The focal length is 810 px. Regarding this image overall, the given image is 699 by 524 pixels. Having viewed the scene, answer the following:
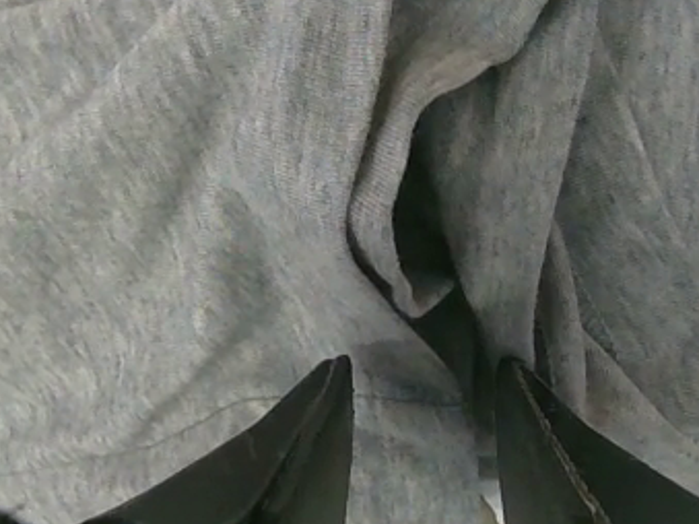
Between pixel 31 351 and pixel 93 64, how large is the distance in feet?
0.20

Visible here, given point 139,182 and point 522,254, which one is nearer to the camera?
point 522,254

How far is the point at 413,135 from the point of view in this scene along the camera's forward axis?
135 mm

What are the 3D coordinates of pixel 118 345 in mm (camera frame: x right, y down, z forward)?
(-48, 17, 173)

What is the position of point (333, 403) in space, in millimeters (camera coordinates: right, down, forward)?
(-2, 21, 119)

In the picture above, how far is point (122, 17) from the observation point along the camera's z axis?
15.1cm

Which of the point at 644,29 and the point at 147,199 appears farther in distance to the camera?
the point at 147,199

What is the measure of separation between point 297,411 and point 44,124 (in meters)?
0.09

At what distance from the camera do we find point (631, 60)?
0.13m

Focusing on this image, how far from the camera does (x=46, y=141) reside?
0.515 ft

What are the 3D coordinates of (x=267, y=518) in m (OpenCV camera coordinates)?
(-0.008, 0.025, 0.078)

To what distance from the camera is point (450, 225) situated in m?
0.14

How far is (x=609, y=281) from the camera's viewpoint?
143 mm

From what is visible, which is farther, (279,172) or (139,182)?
(139,182)

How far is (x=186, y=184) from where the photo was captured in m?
0.16

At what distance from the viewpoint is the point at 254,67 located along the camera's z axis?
136 millimetres

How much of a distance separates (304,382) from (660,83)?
7.7 centimetres

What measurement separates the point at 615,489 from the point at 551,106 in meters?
0.06

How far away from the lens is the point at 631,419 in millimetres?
148

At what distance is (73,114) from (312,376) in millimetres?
69
